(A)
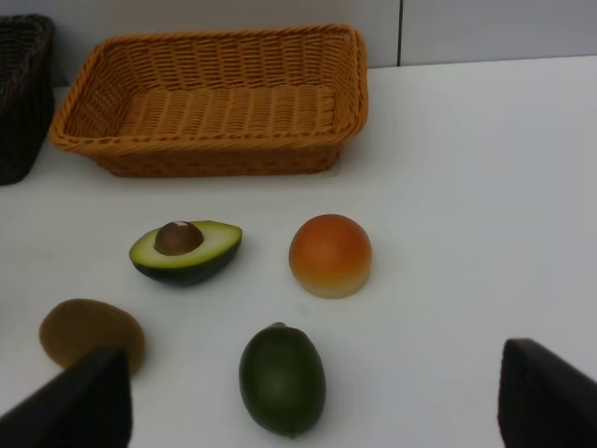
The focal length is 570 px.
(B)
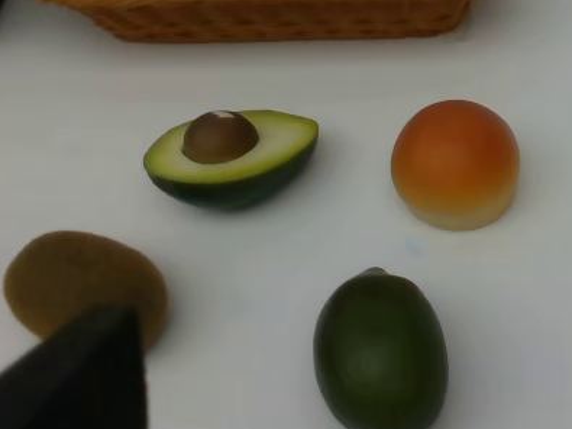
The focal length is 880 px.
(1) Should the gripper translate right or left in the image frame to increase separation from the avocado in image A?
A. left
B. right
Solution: B.
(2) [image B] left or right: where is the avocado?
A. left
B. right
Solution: B.
